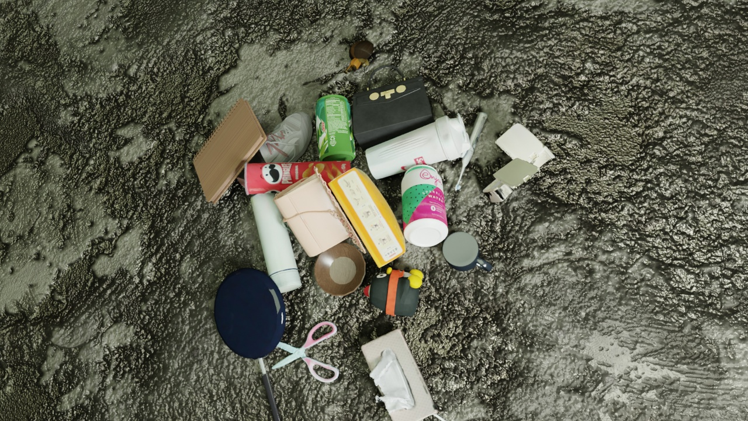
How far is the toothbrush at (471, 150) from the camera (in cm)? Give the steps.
Opposite edges: (483, 112), (455, 190)
True size parallel to the image plane ≈ 18.3 cm
Apparent size = √((483 − 455)² + (190 − 112)²) = 83 px
Focal length ≈ 540 px
Distance = focal length × true size ÷ apparent size = 540 × 18.3 ÷ 83 = 119.1 cm
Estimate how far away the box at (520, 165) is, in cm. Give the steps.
Opposite edges: (483, 192), (541, 141)
True size parallel to the image plane ≈ 15.0 cm
Apparent size = √((541 − 483)² + (192 − 141)²) = 77 px
Distance = focal length × true size ÷ apparent size = 540 × 15.0 ÷ 77 = 105.2 cm
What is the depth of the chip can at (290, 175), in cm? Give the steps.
Opposite edges: (244, 171), (351, 168)
True size parallel to the image plane ≈ 23.8 cm
Apparent size = √((351 − 244)² + (171 − 168)²) = 107 px
Distance = focal length × true size ÷ apparent size = 540 × 23.8 ÷ 107 = 120.1 cm
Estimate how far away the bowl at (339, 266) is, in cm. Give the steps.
Opposite edges: (339, 243), (339, 296)
True size parallel to the image plane ≈ 11.6 cm
Apparent size = 296 − 243 = 53 px
Distance = focal length × true size ÷ apparent size = 540 × 11.6 ÷ 53 = 118.2 cm
